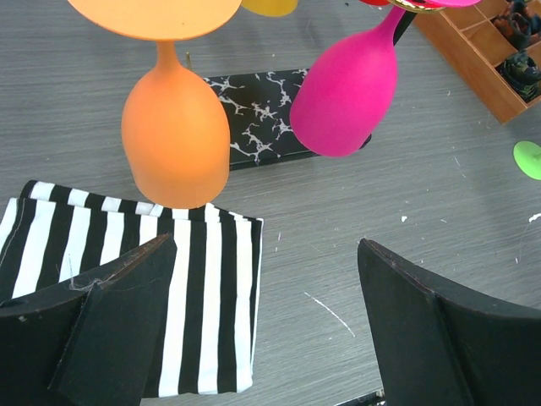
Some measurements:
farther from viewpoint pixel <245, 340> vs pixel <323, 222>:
pixel <323, 222>
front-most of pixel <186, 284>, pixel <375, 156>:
pixel <186, 284>
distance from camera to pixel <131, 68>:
45.9 cm
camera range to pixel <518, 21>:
60.5 cm
